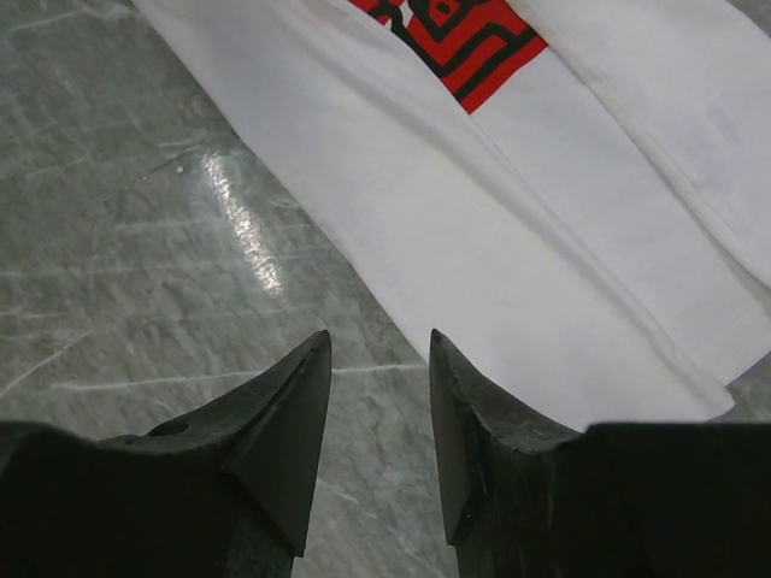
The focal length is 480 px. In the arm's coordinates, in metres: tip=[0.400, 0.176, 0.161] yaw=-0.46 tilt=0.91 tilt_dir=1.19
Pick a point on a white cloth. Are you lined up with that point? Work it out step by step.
White cloth: at (515, 228)
Going straight down, the gripper lands at: (413, 324)
Offset right in the image ~ 0.062 m
Offset up in the image ~ 0.059 m
Image right, in the arm's axes = (cos(yaw), sin(yaw)) = (cos(-0.46), sin(-0.46)) = (0.896, -0.444)
Image up, in the arm's axes = (-sin(yaw), cos(yaw)) = (0.444, 0.896)
Move = offset right * image right + offset up * image up = 0.062 * (0.896, -0.444) + 0.059 * (0.444, 0.896) = (0.082, 0.025) m
Goal = tip + move = (0.400, 0.176) + (0.082, 0.025) = (0.482, 0.201) m
Distance to move = sqrt(0.082**2 + 0.025**2) = 0.086 m
Lined up (within 0.02 m)? 0.086 >= 0.02, so no
